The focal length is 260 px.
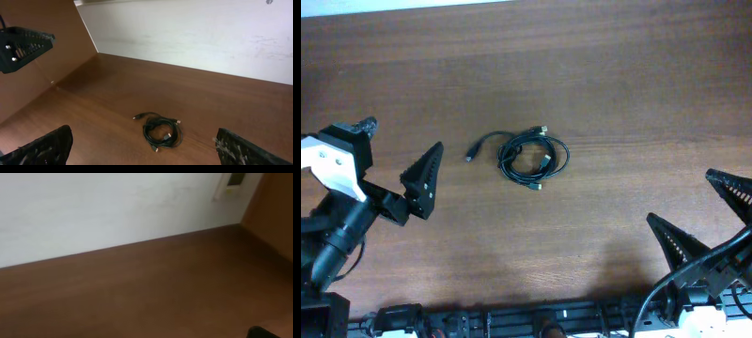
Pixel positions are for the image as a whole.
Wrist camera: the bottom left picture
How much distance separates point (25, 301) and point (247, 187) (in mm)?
895

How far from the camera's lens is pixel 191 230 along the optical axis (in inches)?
40.79

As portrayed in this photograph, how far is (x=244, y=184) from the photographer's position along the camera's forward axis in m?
1.031

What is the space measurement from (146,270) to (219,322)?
0.243m

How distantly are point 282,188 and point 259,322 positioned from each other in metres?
0.560

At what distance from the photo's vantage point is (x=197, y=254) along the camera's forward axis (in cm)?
92.2

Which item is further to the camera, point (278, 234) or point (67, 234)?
point (278, 234)

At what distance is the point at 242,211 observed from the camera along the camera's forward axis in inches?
45.39

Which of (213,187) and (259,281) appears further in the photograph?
(213,187)

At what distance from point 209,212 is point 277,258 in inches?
11.81

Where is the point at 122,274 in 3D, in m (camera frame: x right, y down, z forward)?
(-0.071, 0.053, 0.757)

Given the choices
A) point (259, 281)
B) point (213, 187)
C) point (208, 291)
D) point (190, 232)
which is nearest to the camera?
point (208, 291)

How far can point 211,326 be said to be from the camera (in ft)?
2.241

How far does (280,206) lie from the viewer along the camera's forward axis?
104.2 cm

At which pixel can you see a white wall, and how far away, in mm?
(26, 188), 575 mm

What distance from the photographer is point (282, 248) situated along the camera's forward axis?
3.486 ft

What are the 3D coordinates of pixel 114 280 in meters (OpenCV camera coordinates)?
(-0.091, 0.069, 0.729)

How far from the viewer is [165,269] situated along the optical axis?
0.820 metres
